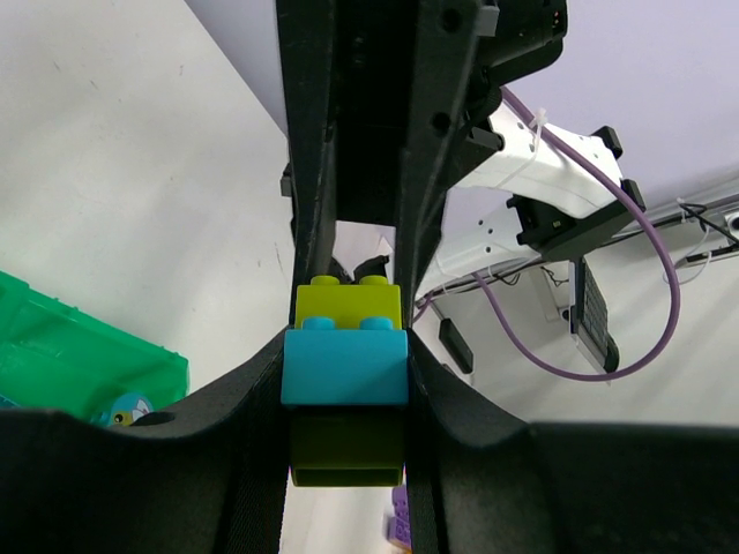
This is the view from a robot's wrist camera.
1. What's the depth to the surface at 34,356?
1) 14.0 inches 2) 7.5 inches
1
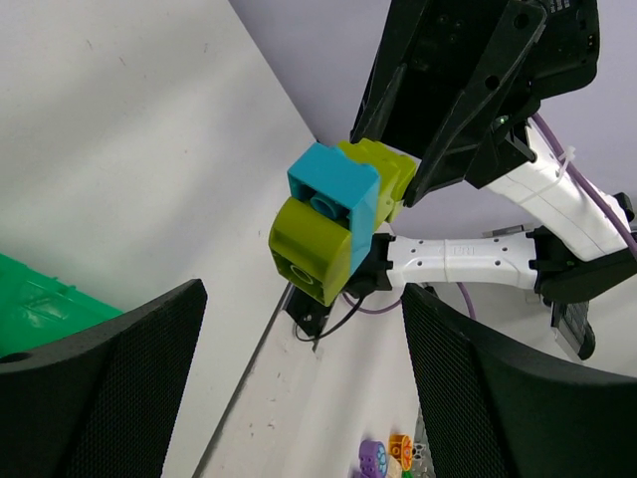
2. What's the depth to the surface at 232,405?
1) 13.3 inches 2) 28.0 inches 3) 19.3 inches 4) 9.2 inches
3
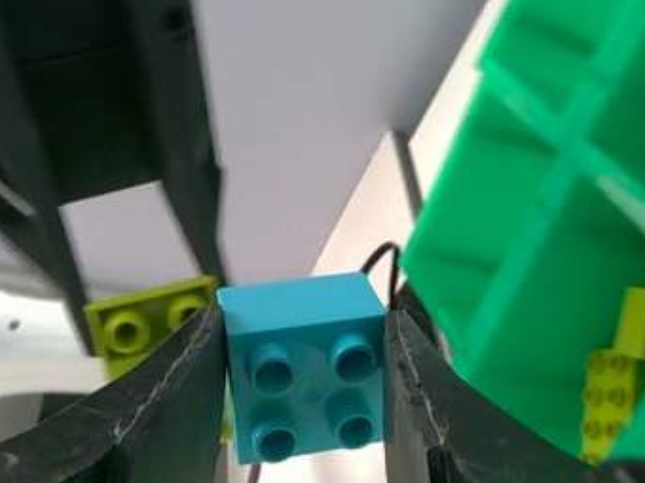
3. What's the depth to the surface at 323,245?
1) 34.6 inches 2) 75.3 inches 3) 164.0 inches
1
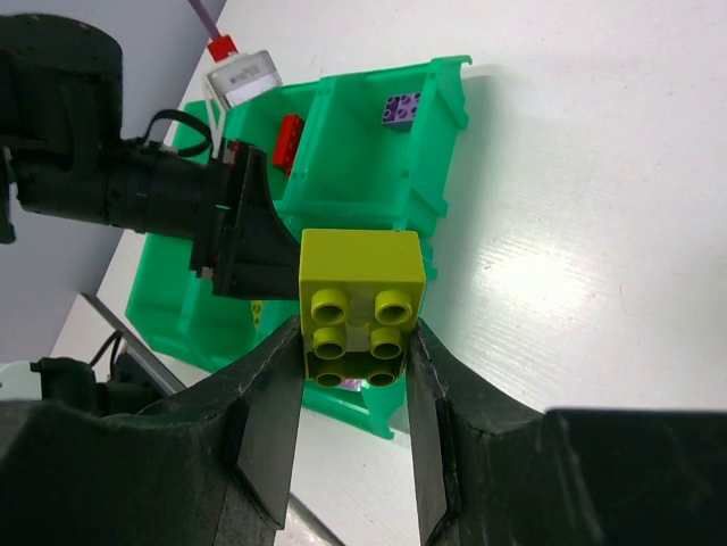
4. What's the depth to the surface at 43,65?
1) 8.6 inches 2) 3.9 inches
1
